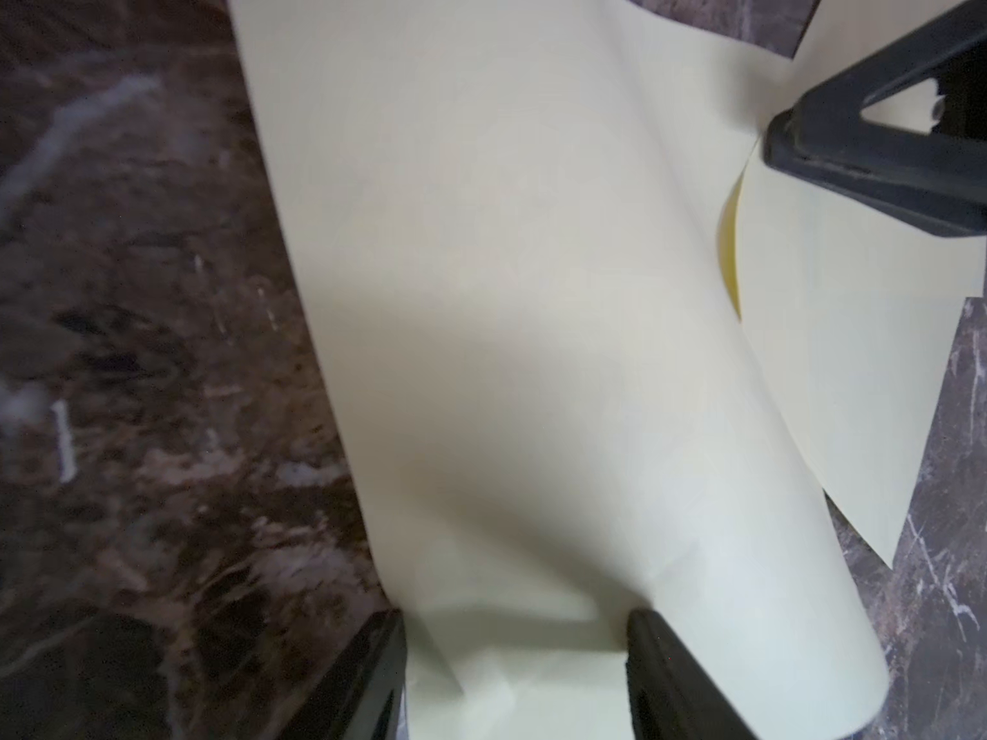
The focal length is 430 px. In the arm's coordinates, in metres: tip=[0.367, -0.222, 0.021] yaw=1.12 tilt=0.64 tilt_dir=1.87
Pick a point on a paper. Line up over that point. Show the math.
Paper: pixel (855, 288)
Going straight down, the gripper lands at: (490, 604)
Error right in the picture ≈ 0.174 m
Error up in the picture ≈ 0.085 m
Picture right, in the arm's axes = (cos(yaw), sin(yaw)) = (cos(1.12), sin(1.12)) = (0.436, 0.900)
Picture up, in the arm's axes = (-sin(yaw), cos(yaw)) = (-0.900, 0.436)
Move = error right · picture right + error up · picture up = 0.174 · (0.436, 0.900) + 0.085 · (-0.900, 0.436) = (-0.001, 0.194) m
New position = tip + move = (0.367, -0.222) + (-0.001, 0.194) = (0.366, -0.028) m
Length of the move = √((-0.001)² + 0.194²) = 0.194 m
Lined up to begin with (within 0.02 m)? 0.194 ≥ 0.02, so no
